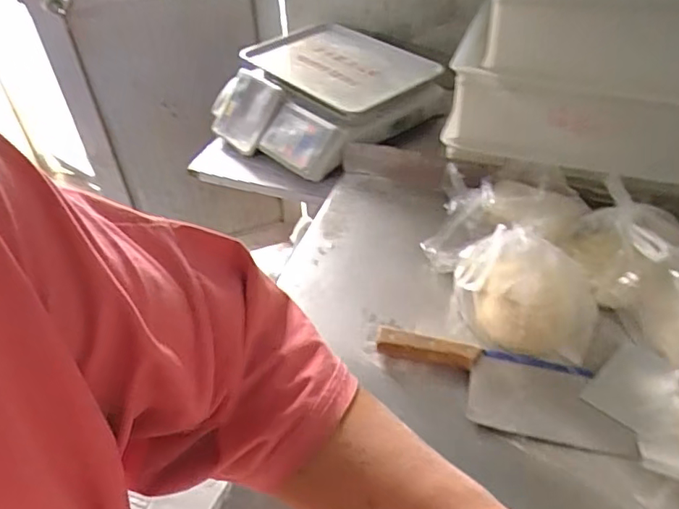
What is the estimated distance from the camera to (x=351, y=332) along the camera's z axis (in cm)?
67.2

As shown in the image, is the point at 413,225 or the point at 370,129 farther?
the point at 370,129

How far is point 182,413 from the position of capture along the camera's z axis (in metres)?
0.29

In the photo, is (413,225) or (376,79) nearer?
(413,225)

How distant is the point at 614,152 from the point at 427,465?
64.6 centimetres

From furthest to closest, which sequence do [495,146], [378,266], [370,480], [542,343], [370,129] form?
[370,129] → [495,146] → [378,266] → [542,343] → [370,480]

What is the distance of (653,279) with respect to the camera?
0.63m

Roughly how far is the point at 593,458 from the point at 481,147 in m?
0.46

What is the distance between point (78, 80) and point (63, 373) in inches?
49.20

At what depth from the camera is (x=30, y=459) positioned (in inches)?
8.27

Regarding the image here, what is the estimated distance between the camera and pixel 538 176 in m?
0.76

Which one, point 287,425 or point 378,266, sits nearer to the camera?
point 287,425

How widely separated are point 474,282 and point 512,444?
180 millimetres

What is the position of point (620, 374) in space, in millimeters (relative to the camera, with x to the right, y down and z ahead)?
(304, 131, 606)

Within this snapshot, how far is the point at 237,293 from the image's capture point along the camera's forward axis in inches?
12.78

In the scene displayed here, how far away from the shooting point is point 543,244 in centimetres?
61.8

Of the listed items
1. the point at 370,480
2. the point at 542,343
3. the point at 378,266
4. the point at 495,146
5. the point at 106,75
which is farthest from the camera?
the point at 106,75

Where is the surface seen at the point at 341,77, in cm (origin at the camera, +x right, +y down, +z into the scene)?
(0.3, -31.7, 99.8)

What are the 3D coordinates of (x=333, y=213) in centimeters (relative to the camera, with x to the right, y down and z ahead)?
(-0.9, -6.1, 83.0)

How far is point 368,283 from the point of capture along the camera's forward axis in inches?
28.95

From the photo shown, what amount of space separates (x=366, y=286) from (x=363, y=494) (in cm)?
44.9

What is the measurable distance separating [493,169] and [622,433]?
1.372 ft

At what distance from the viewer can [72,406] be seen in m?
0.23
